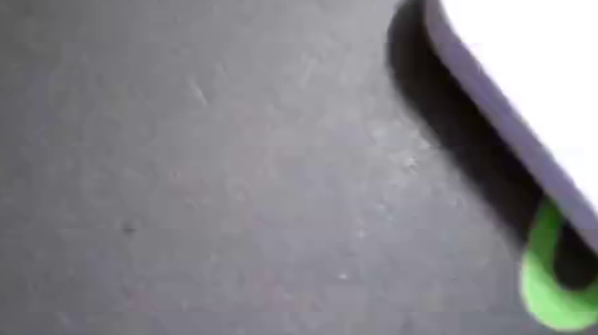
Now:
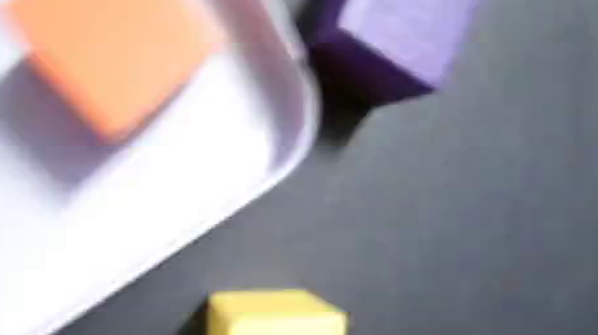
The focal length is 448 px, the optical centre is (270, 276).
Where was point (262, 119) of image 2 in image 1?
out of view
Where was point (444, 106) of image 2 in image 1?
out of view
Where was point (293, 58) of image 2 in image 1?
out of view
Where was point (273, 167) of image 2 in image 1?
out of view
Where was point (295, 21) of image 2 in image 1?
out of view
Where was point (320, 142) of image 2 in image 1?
out of view
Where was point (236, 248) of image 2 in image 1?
out of view
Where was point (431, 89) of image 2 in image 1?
out of view
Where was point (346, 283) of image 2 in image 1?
out of view
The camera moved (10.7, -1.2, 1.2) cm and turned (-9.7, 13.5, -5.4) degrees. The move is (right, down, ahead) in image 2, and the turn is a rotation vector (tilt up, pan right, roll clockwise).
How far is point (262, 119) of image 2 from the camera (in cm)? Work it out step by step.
Match in image 1: out of view, so can't triangulate
Estimated depth ≈ 9.7 cm
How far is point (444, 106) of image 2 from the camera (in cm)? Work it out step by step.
Match in image 1: out of view, so can't triangulate
Estimated depth ≈ 11.1 cm
